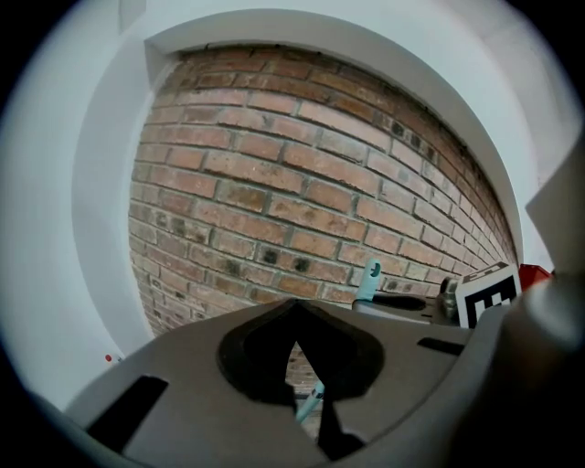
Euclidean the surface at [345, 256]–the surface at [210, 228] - 33.2 cm
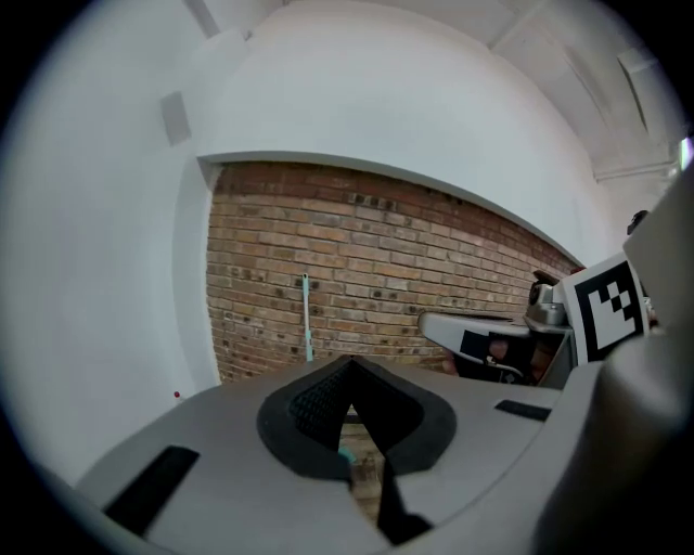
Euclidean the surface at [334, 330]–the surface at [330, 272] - 27.6 cm
